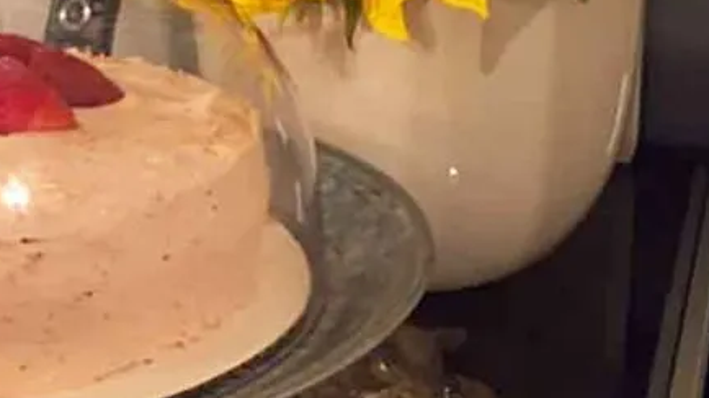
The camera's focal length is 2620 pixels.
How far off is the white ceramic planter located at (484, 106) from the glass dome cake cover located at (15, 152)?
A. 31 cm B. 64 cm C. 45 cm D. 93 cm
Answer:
A
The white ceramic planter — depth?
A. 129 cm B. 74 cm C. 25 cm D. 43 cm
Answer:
A
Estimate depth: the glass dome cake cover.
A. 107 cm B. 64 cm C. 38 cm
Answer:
A
